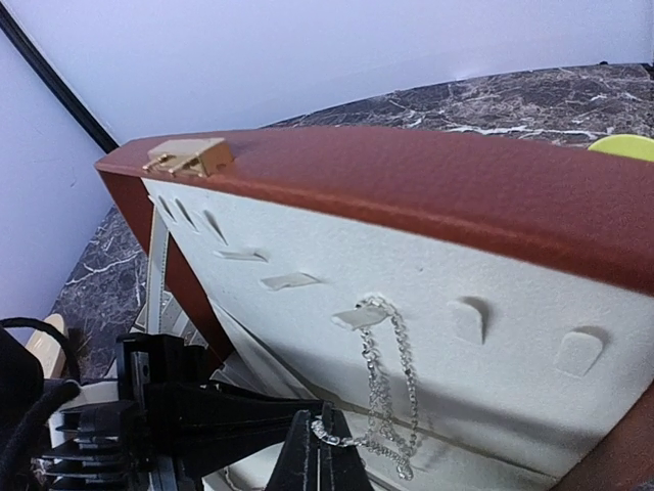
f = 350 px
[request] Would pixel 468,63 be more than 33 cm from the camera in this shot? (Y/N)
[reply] Y
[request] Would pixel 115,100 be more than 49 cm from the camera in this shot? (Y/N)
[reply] Y
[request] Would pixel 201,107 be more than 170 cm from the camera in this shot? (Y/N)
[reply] N
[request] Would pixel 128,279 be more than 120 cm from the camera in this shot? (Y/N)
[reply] N
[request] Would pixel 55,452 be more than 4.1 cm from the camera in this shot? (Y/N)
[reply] Y
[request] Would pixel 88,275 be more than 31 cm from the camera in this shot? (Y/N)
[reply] Y
